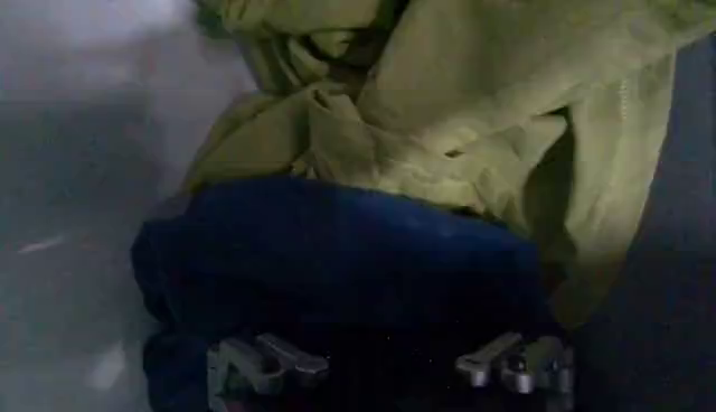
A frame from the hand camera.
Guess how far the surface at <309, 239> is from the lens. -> roughly 152 millimetres
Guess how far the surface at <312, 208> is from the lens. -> roughly 152 millimetres
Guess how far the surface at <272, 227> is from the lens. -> roughly 154 millimetres
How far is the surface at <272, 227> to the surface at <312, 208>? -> roughly 19 millimetres
